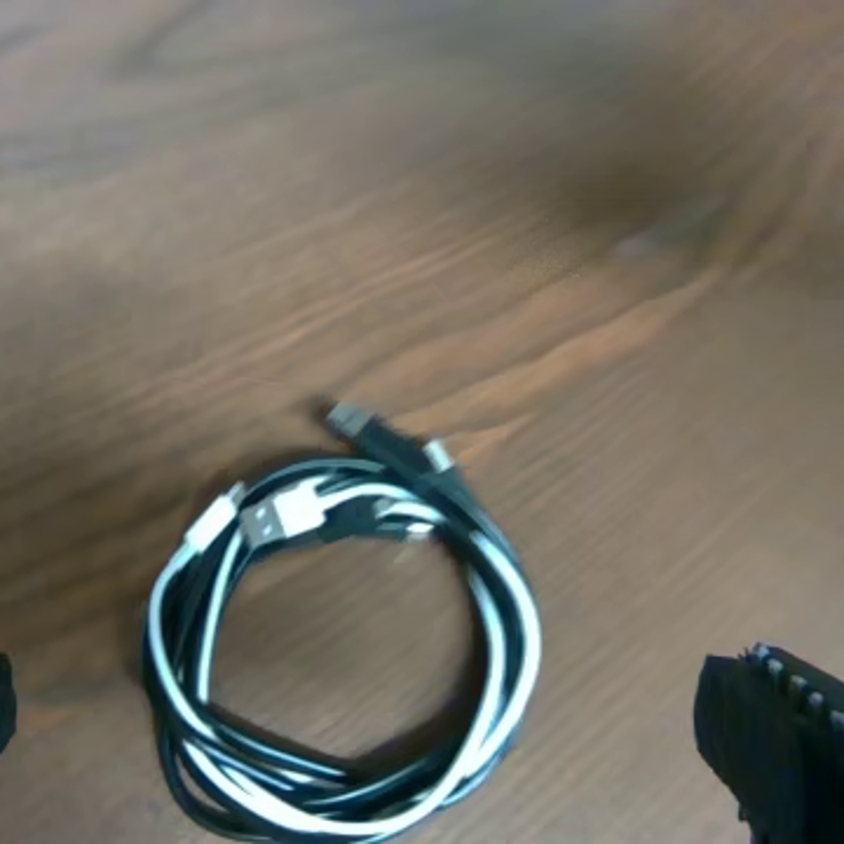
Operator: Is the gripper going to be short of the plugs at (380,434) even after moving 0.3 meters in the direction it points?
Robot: no
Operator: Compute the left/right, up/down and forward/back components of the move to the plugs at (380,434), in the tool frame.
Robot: right 0.007 meters, down 0.049 meters, forward 0.168 meters
